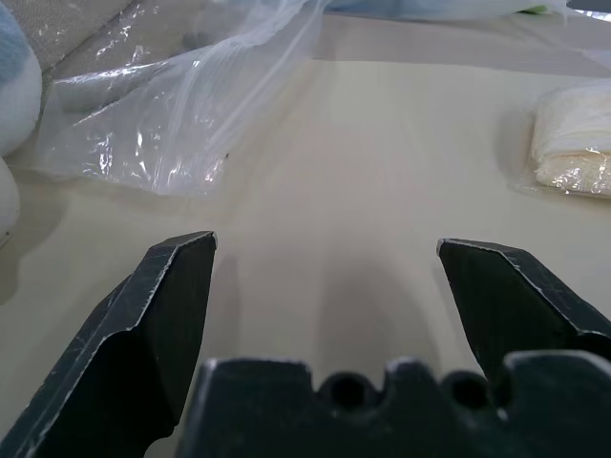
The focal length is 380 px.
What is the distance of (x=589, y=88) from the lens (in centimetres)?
16.6

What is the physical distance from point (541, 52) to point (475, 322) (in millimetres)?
284

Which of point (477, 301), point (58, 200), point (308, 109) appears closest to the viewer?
point (477, 301)

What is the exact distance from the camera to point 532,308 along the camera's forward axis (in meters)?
0.066

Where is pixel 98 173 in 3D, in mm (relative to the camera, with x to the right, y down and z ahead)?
(-71, -20, 131)

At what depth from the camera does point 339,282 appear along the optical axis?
0.387 feet

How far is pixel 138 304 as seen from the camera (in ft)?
0.200

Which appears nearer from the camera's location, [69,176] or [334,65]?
[69,176]

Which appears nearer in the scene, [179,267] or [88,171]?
[179,267]

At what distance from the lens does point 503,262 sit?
0.074 meters

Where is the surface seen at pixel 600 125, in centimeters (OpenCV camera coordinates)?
(12.3, -4.2, 15.2)

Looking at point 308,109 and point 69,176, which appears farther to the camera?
point 308,109

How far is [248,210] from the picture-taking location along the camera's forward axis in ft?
0.443

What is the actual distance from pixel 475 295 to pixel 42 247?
0.405 ft

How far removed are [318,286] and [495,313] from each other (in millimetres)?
53

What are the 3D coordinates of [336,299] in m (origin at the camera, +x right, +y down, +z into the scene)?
(0.011, 0.021, 0.114)

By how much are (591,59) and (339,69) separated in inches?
7.77

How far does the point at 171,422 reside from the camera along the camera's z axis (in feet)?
0.216

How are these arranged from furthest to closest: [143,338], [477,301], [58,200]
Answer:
1. [58,200]
2. [477,301]
3. [143,338]

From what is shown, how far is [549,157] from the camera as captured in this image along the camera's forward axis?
0.519 feet

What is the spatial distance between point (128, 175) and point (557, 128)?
17.6 centimetres

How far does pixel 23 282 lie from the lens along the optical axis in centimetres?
10.8

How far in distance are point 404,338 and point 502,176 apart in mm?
101
